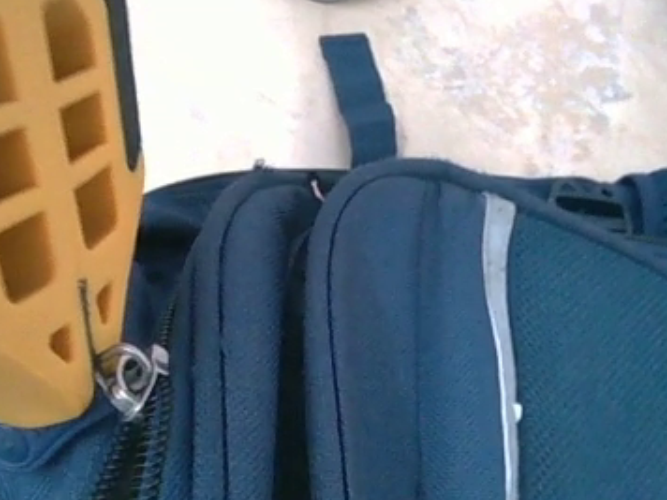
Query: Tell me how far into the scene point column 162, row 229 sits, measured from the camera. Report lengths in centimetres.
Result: 18.4 centimetres
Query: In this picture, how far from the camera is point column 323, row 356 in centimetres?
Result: 14.1 centimetres
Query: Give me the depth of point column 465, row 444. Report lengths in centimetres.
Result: 15.1 centimetres
